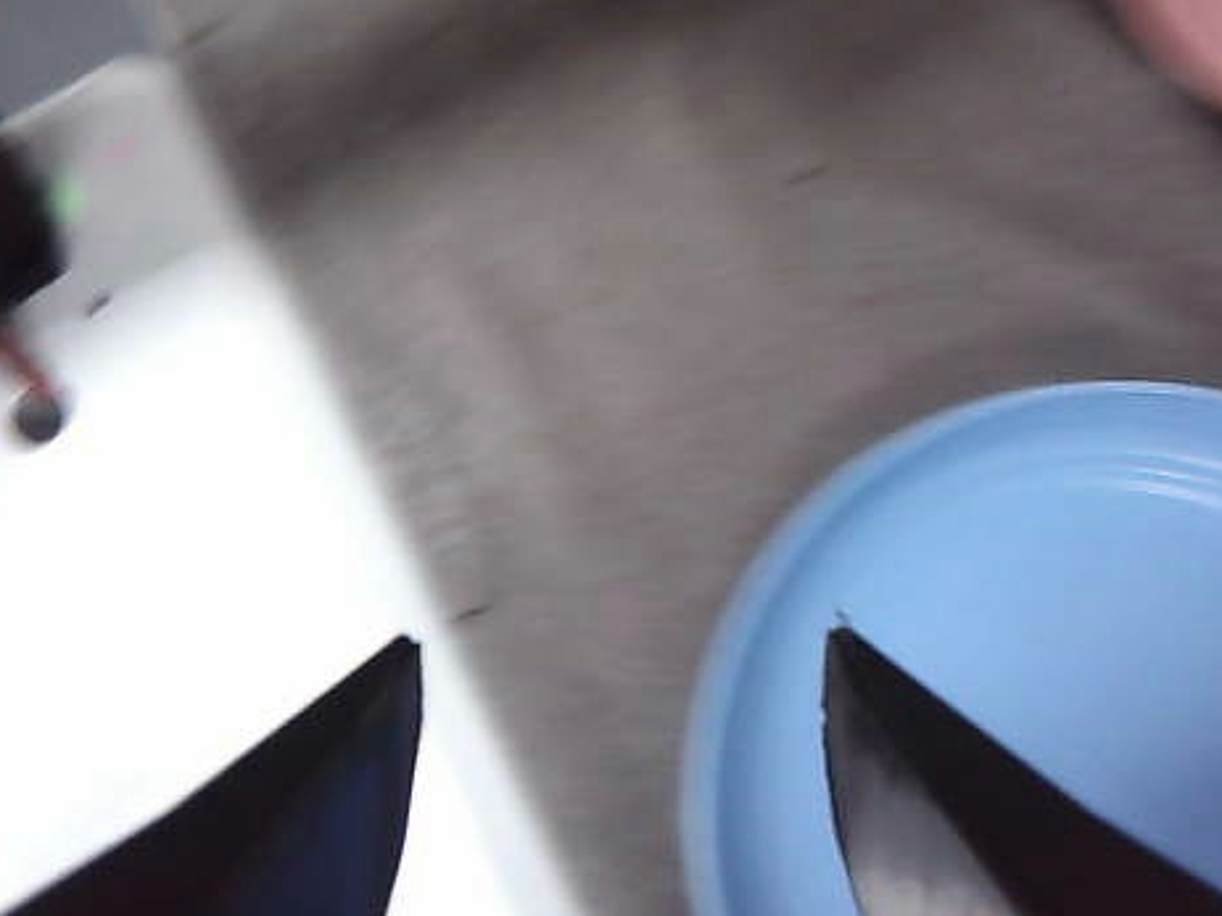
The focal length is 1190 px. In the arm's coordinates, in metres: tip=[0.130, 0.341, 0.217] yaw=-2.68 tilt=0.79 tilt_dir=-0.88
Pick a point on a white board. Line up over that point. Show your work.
White board: at (98, 658)
Going straight down, the gripper lands at: (776, 791)
Error right in the image ≈ -0.188 m
Error up in the image ≈ 0.035 m
Image right, in the arm's axes = (cos(yaw), sin(yaw)) = (cos(-2.68), sin(-2.68)) = (-0.895, -0.445)
Image up, in the arm's axes = (-sin(yaw), cos(yaw)) = (0.445, -0.895)
Move = error right × image right + error up × image up = -0.188 × (-0.895, -0.445) + 0.035 × (0.445, -0.895) = (0.184, 0.052) m
Target = tip + move = (0.130, 0.341) + (0.184, 0.052) = (0.314, 0.393) m
Length of the move = √(0.184² + 0.052²) = 0.191 m
Lined up before moving (within 0.02 m)? 0.191 ≥ 0.02, so no
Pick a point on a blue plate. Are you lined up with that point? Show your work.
Blue plate: at (1101, 682)
Going straight down, the gripper lands at: (776, 791)
Error right in the image ≈ 0.078 m
Error up in the image ≈ 0.026 m
Image right, in the arm's axes = (cos(yaw), sin(yaw)) = (cos(-2.68), sin(-2.68)) = (-0.895, -0.445)
Image up, in the arm's axes = (-sin(yaw), cos(yaw)) = (0.445, -0.895)
Move = error right × image right + error up × image up = 0.078 × (-0.895, -0.445) + 0.026 × (0.445, -0.895) = (-0.058, -0.058) m
Target = tip + move = (0.130, 0.341) + (-0.058, -0.058) = (0.072, 0.283) m
Length of the move = √((-0.058)² + (-0.058)²) = 0.082 m
Lined up (within 0.02 m)? 0.082 ≥ 0.02, so no
